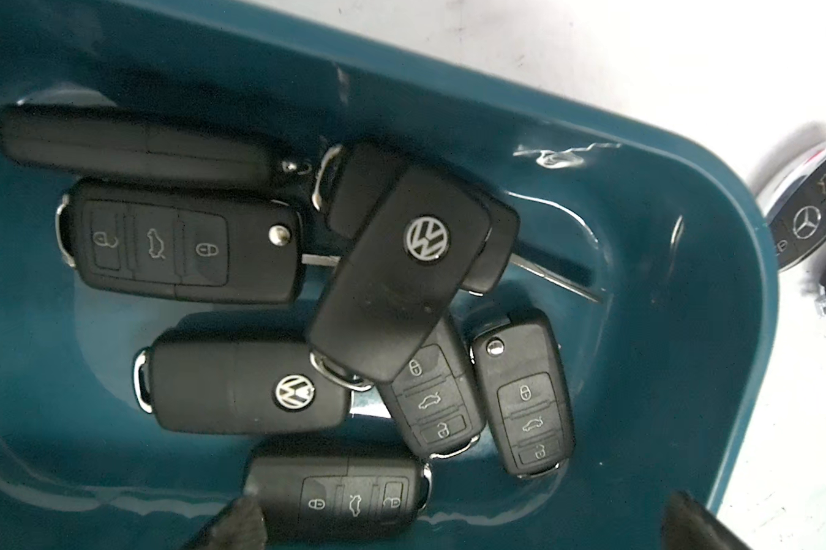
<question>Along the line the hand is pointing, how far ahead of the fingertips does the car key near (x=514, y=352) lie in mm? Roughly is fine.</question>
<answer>approx. 59 millimetres</answer>
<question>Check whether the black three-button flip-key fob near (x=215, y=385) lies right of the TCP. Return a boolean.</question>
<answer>false</answer>
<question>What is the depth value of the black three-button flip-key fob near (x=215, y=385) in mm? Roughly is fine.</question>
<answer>approx. 128 millimetres</answer>
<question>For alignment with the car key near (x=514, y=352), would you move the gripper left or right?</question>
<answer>right</answer>
